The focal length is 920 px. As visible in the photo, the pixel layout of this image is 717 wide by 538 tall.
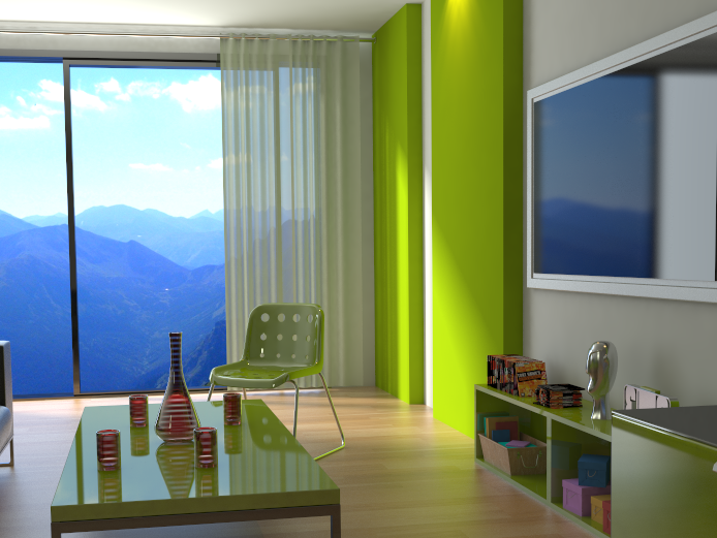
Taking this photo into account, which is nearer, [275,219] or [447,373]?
[447,373]

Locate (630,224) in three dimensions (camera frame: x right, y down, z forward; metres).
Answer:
(1.03, -0.17, 3.56)

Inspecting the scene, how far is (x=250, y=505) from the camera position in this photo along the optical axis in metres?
2.55

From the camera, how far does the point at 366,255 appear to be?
22.9 ft

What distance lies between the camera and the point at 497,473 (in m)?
4.18

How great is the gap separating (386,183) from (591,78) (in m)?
2.85

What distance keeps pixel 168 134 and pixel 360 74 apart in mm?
6306

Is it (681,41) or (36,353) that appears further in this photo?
(36,353)

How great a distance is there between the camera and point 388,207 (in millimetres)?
6564

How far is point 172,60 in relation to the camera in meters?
6.64

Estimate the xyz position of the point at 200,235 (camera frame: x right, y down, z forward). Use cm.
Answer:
(-221, -46, 1275)

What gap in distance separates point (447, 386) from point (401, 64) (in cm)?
223

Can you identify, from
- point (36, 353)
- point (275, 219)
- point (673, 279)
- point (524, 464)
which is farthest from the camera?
point (36, 353)

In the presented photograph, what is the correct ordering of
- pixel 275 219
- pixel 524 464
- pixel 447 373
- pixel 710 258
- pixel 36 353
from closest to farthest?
1. pixel 710 258
2. pixel 524 464
3. pixel 447 373
4. pixel 275 219
5. pixel 36 353

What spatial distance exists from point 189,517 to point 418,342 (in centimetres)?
375

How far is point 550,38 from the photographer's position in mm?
4287

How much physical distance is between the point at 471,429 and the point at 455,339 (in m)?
0.54

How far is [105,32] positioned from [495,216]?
3.28 m

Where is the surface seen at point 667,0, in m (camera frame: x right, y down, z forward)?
(1.09, -0.95, 3.38)

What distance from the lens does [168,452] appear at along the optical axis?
3.08m

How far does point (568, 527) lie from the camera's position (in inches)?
134

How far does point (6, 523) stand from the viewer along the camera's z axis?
3415mm

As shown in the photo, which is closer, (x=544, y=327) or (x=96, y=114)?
(x=544, y=327)
